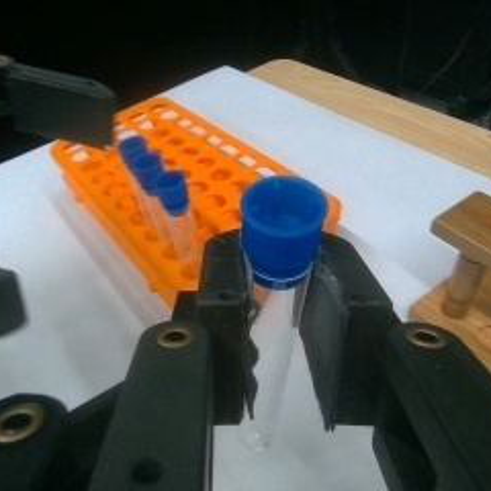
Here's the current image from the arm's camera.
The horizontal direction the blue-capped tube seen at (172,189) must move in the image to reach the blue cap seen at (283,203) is right.
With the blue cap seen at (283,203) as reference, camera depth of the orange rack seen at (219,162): farther.
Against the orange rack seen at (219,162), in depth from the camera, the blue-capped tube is closer.
